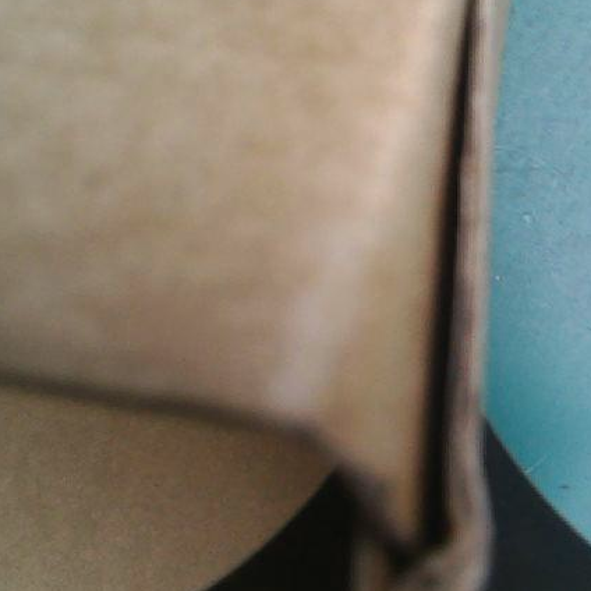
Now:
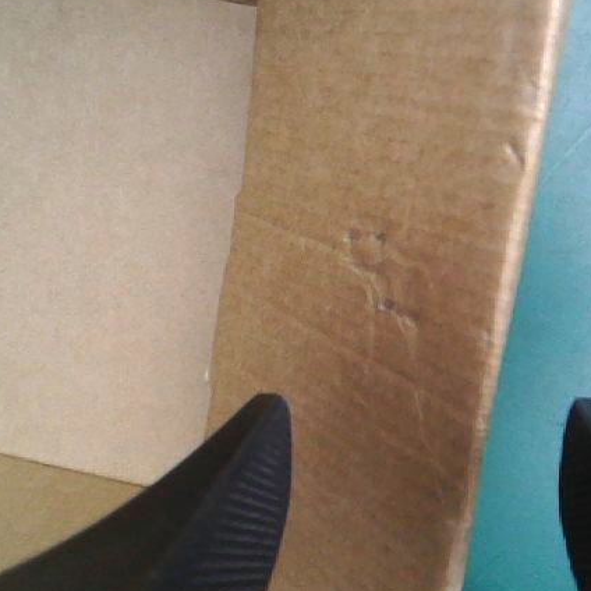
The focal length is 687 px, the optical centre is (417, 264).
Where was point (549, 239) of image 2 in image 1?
out of view
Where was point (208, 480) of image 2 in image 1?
on the gripper
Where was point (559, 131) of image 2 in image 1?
out of view
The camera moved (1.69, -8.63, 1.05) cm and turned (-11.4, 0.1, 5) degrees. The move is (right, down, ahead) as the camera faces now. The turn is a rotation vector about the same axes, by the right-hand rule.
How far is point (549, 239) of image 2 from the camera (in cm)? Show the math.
In image 1: out of view, so can't triangulate
Depth by eye ~ 23.1 cm
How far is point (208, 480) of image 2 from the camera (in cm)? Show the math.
In image 1: it moves with the camera, so can't triangulate
Depth by eye ~ 8.8 cm
